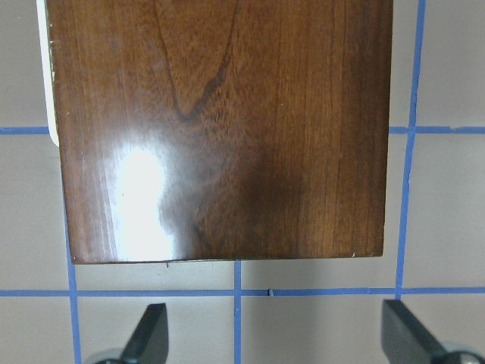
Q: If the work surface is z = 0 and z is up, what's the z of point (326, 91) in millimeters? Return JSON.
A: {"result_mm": 211}
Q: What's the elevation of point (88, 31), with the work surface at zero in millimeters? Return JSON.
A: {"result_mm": 207}
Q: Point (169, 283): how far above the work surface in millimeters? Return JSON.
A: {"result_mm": 0}
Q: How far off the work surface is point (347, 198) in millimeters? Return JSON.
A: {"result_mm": 215}
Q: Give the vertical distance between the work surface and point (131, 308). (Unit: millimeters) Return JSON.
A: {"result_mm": 0}
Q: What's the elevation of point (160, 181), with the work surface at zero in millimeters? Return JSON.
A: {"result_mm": 215}
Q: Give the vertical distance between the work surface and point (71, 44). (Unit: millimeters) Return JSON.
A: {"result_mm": 208}
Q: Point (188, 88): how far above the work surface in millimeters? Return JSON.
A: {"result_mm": 210}
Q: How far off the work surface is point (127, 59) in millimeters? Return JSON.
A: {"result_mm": 209}
